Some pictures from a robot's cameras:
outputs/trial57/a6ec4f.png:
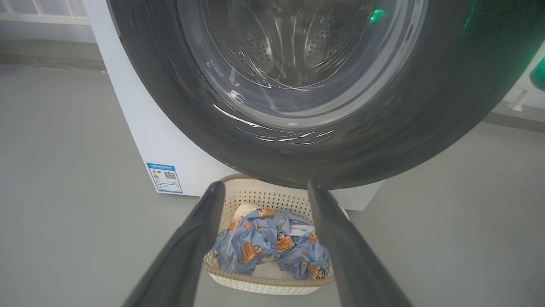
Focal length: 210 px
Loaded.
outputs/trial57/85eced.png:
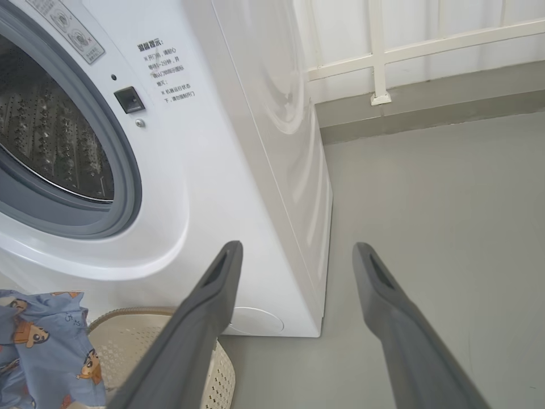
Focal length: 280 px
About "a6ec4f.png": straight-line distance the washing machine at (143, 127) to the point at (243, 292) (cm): 38.9
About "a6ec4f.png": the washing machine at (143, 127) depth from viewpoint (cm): 42.1
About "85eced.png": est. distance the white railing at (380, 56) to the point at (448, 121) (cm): 30.8
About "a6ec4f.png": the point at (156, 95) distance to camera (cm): 34.4
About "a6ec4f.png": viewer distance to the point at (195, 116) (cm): 36.8
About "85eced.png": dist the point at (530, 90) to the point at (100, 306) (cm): 123.5
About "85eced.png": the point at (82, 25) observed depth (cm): 22.9
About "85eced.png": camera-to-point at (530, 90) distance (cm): 76.7
